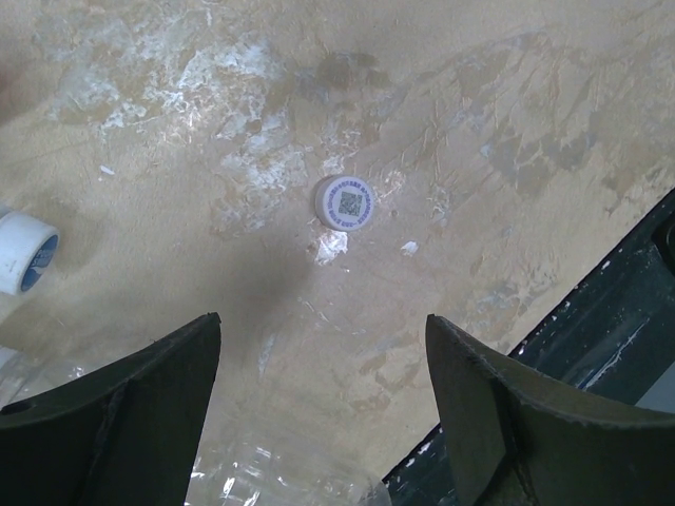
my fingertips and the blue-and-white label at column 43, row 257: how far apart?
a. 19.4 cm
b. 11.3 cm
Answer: b
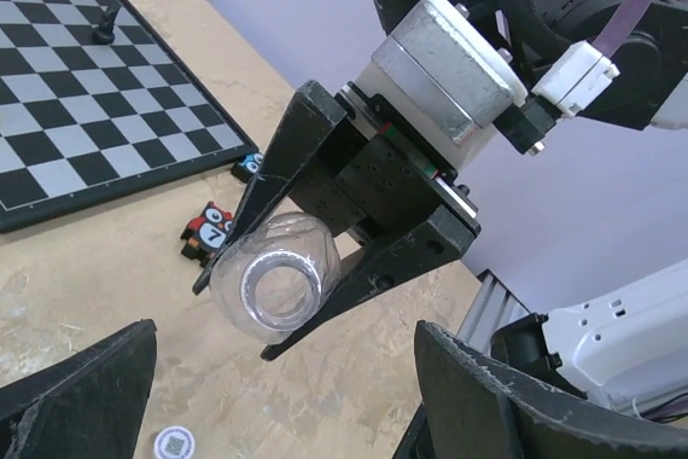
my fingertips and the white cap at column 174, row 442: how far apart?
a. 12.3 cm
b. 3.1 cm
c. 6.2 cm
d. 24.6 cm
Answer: d
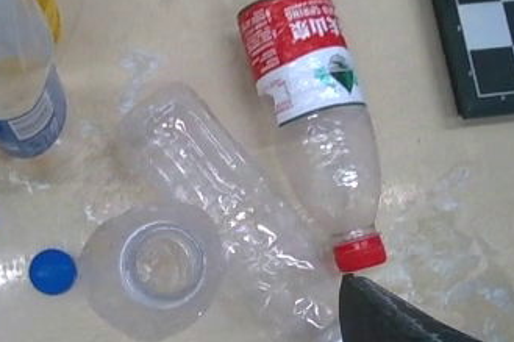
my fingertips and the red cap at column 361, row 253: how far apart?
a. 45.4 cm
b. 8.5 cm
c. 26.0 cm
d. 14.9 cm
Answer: c
